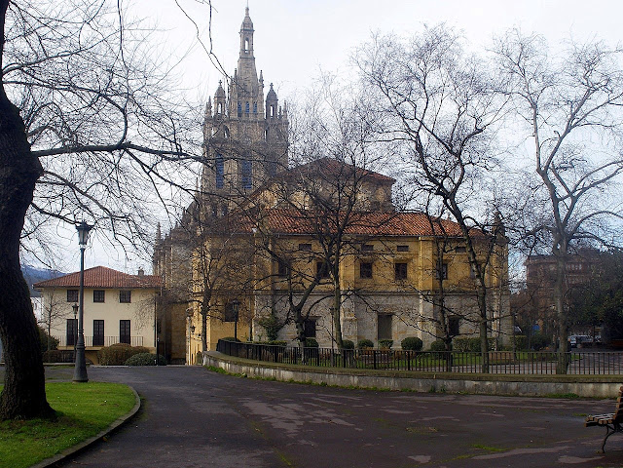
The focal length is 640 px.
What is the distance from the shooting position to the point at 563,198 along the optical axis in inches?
811

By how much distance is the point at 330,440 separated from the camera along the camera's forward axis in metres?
10.5

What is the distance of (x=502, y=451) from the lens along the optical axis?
31.1ft

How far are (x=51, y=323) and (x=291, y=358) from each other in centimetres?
4002

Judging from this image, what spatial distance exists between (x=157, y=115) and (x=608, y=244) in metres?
15.0

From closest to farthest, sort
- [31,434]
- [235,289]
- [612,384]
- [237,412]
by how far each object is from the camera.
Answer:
[31,434] < [237,412] < [612,384] < [235,289]

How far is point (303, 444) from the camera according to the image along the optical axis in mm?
10148

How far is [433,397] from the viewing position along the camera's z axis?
658 inches

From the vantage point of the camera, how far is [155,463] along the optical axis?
8.57 meters

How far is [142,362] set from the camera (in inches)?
1807

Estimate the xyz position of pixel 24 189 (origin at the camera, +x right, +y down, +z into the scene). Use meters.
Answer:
(-4.32, -0.67, 9.71)

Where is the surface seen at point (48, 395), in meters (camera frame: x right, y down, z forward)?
(-5.91, 3.62, 14.46)

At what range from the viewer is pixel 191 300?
40062 millimetres

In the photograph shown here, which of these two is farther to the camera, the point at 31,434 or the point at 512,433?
the point at 512,433

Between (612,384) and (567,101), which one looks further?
(567,101)

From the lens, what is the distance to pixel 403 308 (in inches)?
1913

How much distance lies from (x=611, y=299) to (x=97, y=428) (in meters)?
46.3

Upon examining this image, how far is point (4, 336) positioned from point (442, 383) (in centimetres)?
1183

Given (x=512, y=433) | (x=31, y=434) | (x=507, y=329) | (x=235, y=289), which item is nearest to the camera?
(x=31, y=434)

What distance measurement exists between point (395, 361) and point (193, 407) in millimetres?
7610

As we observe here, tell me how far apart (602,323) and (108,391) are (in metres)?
46.1

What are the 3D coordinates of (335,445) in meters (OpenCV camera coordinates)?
(0.37, 3.29, 10.05)
